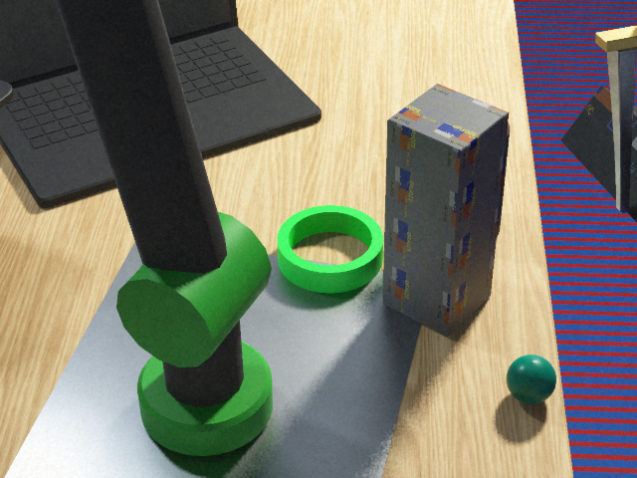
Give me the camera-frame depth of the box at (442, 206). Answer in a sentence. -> The box at (442, 206) lies at roughly 993 mm from the camera.
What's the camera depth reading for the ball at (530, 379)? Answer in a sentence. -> The depth of the ball at (530, 379) is 987 mm.
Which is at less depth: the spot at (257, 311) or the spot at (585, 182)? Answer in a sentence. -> Out of the spot at (257, 311) and the spot at (585, 182), closest to the camera is the spot at (257, 311).
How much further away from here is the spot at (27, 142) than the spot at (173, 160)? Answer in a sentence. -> The depth of the spot at (27, 142) exceeds that of the spot at (173, 160) by 444 mm.
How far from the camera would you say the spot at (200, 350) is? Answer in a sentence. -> In camera coordinates, the spot at (200, 350) has a depth of 898 mm.
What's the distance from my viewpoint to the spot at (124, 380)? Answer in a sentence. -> The camera is separated from the spot at (124, 380) by 1038 mm.
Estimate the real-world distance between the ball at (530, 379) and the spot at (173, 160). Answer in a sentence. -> The estimated distance from the spot at (173, 160) to the ball at (530, 379) is 343 mm.
